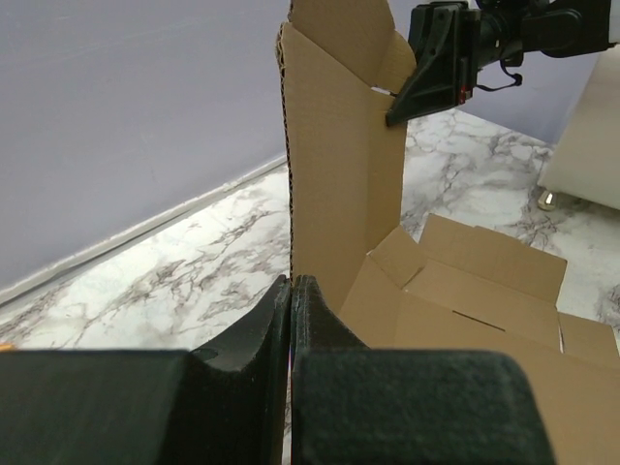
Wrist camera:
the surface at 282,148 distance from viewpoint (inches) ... 27
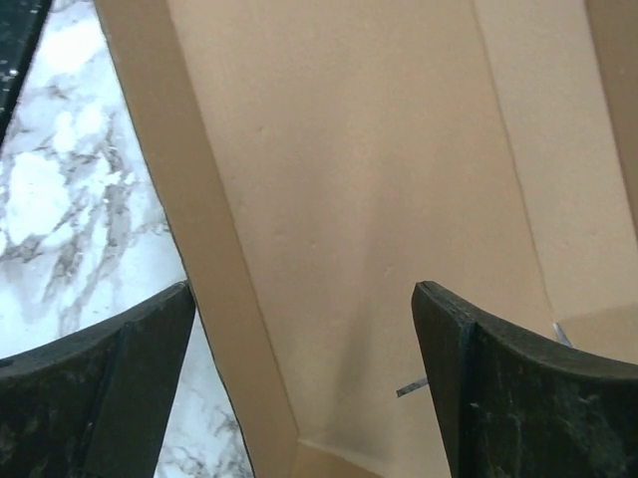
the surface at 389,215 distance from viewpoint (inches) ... 9
